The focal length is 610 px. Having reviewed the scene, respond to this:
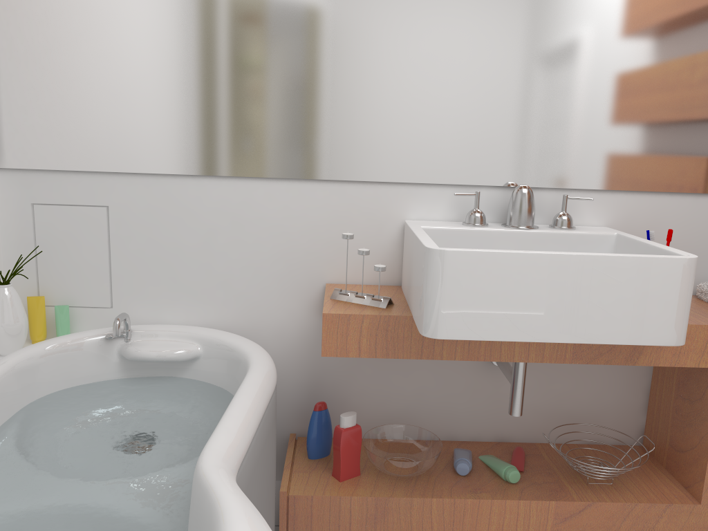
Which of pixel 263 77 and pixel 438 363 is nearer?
pixel 263 77

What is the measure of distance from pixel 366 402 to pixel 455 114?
0.98 m

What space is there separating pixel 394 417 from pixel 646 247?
3.17 feet

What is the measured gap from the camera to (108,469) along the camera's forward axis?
1356 millimetres

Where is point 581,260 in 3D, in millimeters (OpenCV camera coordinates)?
(530, -12, 1432)

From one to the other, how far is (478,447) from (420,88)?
1.19m

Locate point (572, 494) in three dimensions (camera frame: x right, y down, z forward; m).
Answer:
(0.64, 0.67, 1.80)

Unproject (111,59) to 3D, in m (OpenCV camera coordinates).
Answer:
(-0.73, -0.62, 1.84)

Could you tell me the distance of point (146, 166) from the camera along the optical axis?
1902 millimetres

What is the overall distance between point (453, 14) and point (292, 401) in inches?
52.4

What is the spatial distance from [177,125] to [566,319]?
126 cm

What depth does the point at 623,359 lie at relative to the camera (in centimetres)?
168

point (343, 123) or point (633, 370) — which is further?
point (633, 370)

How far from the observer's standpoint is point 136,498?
125 centimetres

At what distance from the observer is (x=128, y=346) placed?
1844 mm

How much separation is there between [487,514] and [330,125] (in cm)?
124

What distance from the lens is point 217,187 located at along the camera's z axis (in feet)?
6.32

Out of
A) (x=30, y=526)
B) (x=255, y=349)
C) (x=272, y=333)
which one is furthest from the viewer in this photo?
(x=272, y=333)

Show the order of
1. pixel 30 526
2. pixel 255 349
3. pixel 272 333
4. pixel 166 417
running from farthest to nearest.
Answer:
pixel 272 333 > pixel 255 349 > pixel 166 417 > pixel 30 526

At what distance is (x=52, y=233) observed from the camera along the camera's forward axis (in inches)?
76.6

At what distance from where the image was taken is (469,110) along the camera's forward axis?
189 cm

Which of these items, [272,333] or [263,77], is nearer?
[263,77]

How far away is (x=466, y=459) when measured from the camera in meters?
1.90
